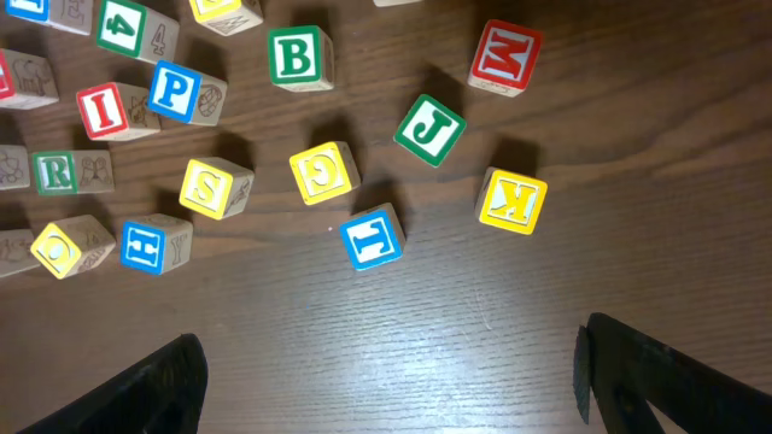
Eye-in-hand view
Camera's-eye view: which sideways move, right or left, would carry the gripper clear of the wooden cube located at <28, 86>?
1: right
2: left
1: right
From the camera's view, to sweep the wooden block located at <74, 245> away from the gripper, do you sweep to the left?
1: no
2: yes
2: yes
